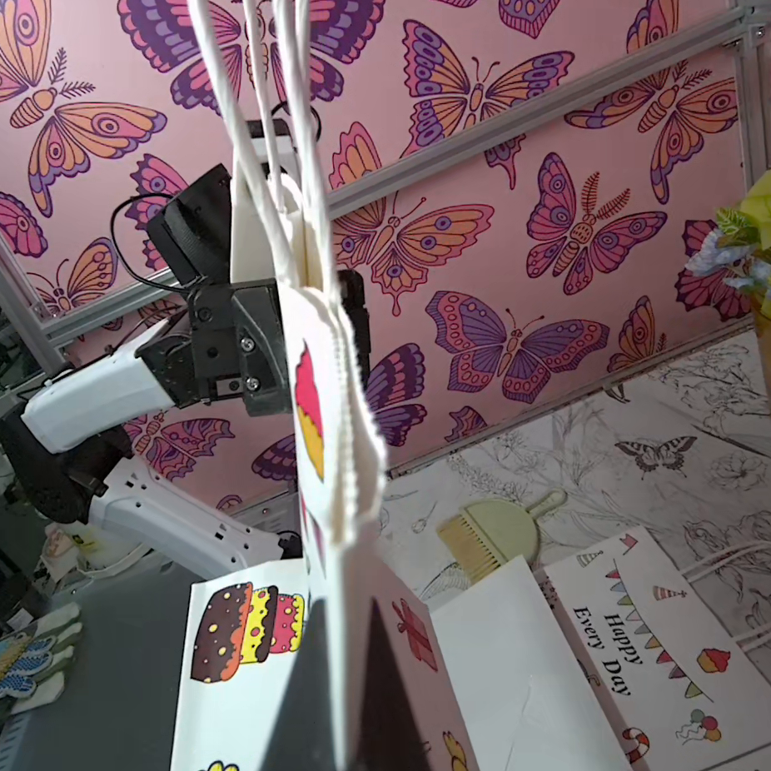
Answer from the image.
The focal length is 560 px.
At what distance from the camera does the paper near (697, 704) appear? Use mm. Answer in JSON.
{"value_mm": 470}
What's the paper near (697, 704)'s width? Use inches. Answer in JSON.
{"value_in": 4.8}
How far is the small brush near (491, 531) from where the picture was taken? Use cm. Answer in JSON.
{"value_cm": 70.1}
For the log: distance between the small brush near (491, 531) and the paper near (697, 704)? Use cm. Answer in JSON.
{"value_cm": 26.1}
